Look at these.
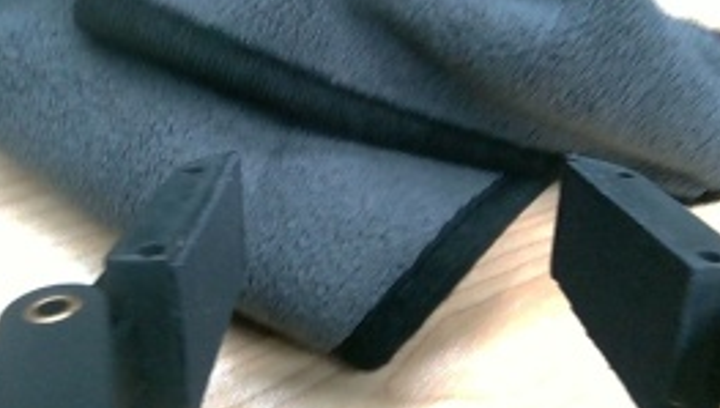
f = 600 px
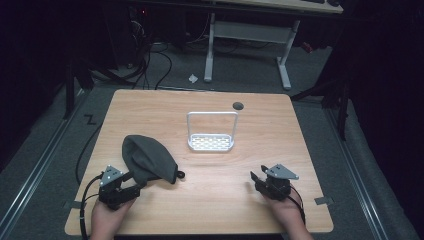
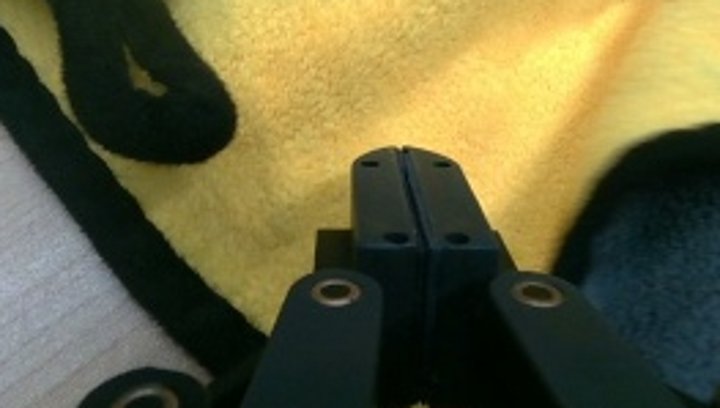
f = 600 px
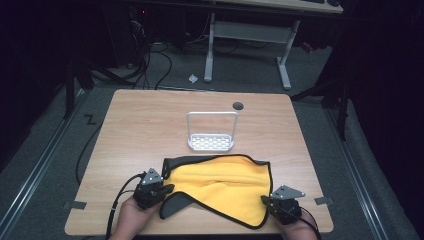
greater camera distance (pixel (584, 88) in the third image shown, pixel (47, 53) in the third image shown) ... Pixel (584, 88) in the third image shown.
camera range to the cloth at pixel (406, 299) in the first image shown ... 12.9 cm.
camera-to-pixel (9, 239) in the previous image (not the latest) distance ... 10.2 cm.
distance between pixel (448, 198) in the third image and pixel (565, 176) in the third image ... 3.5 cm.
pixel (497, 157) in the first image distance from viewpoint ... 14.4 cm.
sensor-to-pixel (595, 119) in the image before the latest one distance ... 11.9 cm.
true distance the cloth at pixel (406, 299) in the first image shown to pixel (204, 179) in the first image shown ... 5.8 cm.
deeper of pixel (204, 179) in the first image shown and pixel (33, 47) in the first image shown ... Pixel (33, 47) in the first image shown.
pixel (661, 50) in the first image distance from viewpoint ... 12.6 cm.
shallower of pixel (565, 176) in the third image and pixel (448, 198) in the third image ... Pixel (448, 198) in the third image.
